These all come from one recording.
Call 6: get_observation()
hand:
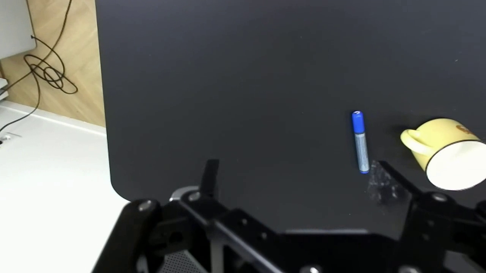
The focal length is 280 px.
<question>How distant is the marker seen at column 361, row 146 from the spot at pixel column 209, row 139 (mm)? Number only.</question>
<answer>290</answer>
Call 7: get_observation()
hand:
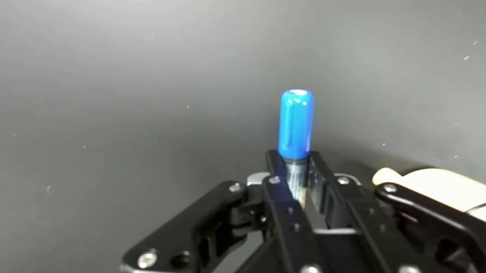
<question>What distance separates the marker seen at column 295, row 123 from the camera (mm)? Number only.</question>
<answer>154</answer>
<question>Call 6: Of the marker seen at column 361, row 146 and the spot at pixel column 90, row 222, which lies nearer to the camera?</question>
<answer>marker seen at column 361, row 146</answer>
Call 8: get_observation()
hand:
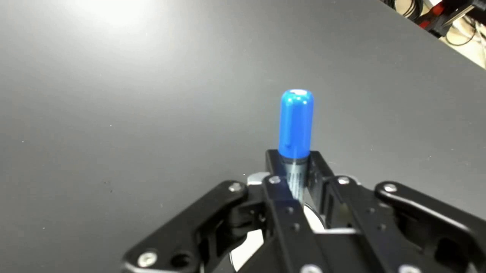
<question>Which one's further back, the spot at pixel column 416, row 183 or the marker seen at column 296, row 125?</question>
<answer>spot at pixel column 416, row 183</answer>
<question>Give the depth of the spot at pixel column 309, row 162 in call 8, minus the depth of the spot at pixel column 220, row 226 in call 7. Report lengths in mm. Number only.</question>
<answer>54</answer>
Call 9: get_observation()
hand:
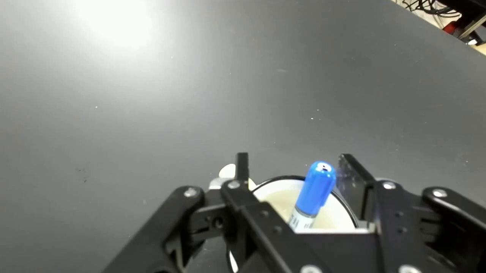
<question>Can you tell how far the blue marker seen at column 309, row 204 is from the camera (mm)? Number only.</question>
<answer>167</answer>
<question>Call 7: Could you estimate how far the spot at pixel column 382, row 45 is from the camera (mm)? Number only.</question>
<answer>238</answer>
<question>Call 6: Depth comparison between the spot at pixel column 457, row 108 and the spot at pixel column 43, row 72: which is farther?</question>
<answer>spot at pixel column 43, row 72</answer>
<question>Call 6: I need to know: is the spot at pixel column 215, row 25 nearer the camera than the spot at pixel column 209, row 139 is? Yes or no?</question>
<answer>Yes.</answer>
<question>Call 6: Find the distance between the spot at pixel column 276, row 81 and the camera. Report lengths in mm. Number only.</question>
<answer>482</answer>
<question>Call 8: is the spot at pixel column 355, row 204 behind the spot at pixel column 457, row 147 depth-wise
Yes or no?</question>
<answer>No.</answer>
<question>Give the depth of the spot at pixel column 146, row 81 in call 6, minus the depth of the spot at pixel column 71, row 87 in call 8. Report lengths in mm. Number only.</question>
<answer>156</answer>
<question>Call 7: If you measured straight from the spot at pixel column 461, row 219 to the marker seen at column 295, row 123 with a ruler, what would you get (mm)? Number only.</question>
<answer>82</answer>
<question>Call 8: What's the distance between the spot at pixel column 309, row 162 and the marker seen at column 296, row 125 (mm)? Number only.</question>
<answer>24</answer>
